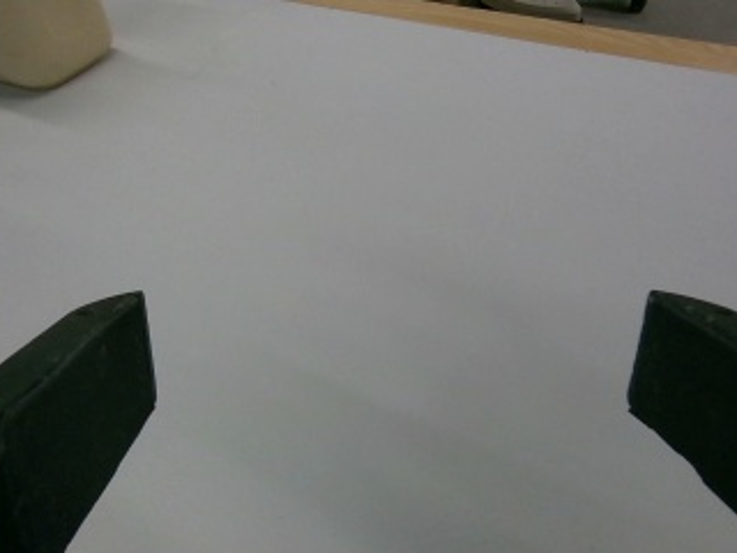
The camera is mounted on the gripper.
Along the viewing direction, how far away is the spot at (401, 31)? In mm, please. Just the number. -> 377
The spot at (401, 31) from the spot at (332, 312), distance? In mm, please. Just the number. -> 267
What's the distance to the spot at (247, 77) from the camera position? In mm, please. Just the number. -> 334
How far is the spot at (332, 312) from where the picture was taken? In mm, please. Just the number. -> 204
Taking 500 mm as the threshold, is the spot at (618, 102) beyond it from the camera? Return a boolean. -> false
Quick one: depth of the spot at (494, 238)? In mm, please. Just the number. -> 231
